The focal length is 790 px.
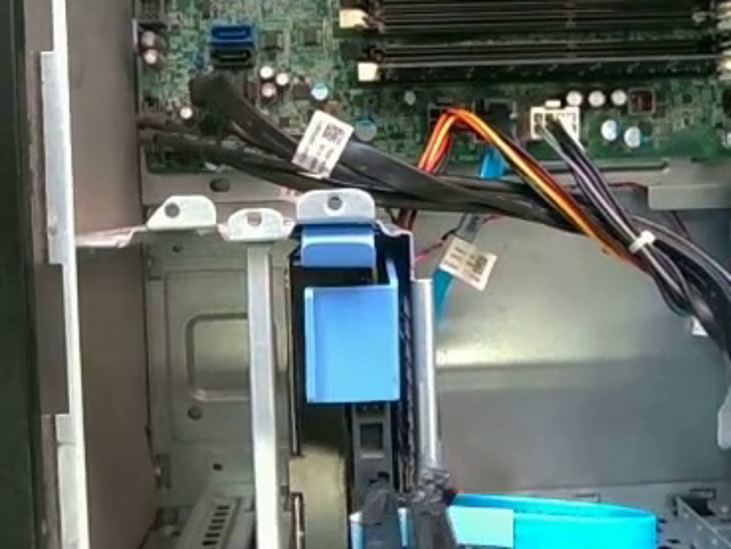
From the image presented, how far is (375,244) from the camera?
0.176 metres

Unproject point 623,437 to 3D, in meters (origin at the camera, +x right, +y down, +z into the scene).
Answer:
(0.112, 0.070, 0.346)

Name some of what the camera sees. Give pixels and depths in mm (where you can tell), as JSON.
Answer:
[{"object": "flat light-blue data cable", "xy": [553, 532]}, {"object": "grey metal drive cage", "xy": [207, 329], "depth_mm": 331}]

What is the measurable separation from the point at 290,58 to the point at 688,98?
0.536 ft

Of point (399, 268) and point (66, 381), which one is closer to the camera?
point (66, 381)

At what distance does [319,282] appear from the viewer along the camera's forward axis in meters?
0.178

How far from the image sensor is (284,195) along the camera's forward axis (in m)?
0.319

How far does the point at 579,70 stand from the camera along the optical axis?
0.302 m

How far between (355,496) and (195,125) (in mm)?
167

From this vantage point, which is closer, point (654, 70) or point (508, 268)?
point (654, 70)

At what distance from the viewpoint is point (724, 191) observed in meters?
0.327

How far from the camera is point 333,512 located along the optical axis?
0.186m

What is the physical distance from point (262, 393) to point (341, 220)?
0.043m

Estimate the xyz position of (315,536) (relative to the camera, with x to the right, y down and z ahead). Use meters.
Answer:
(-0.012, 0.061, 0.187)

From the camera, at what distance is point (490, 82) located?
1.006 feet

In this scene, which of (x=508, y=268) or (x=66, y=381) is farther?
(x=508, y=268)

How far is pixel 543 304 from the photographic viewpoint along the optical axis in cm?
34.0
